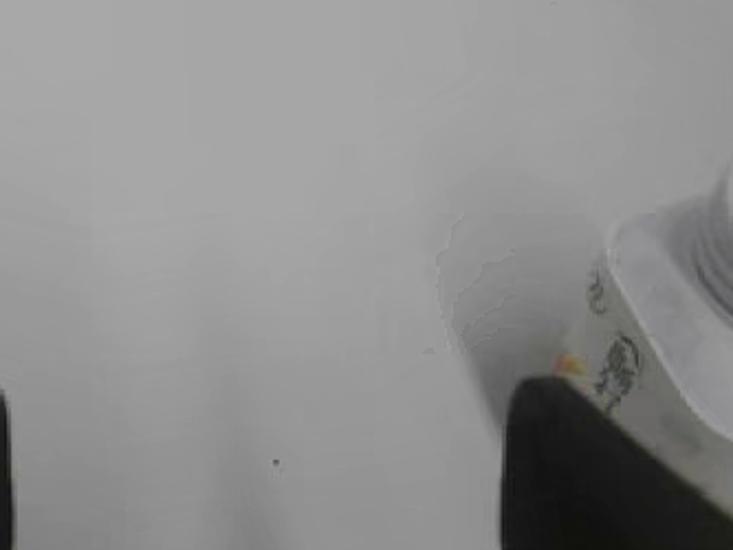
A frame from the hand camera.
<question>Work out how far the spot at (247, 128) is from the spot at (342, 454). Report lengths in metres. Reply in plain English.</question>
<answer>approx 0.118 m</answer>
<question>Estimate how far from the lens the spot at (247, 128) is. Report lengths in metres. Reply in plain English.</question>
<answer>Its depth is about 0.353 m.</answer>
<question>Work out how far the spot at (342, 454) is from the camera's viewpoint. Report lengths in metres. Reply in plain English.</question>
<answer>It's roughly 0.289 m from the lens.</answer>
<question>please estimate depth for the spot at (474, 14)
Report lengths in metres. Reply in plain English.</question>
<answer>It's about 0.386 m away.</answer>
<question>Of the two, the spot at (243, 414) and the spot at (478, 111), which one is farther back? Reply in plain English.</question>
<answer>It would be the spot at (478, 111).</answer>
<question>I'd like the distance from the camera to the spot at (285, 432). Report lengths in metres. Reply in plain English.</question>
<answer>Roughly 0.292 m.</answer>
